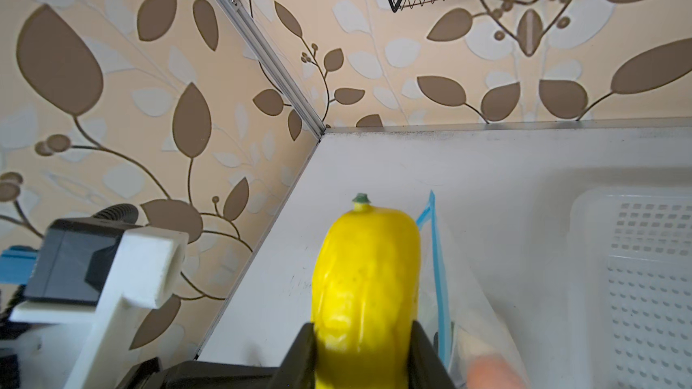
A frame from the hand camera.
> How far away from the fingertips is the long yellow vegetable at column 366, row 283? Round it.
approximately 3 cm
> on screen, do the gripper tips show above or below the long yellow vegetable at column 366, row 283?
below
